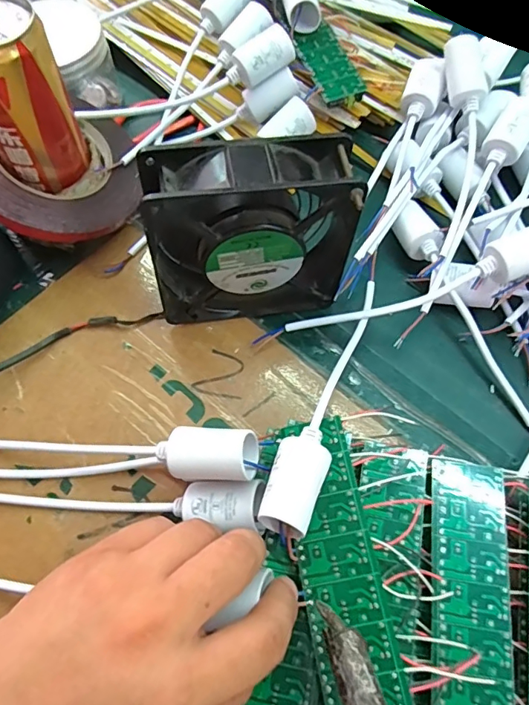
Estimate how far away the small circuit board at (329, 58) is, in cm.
40.7
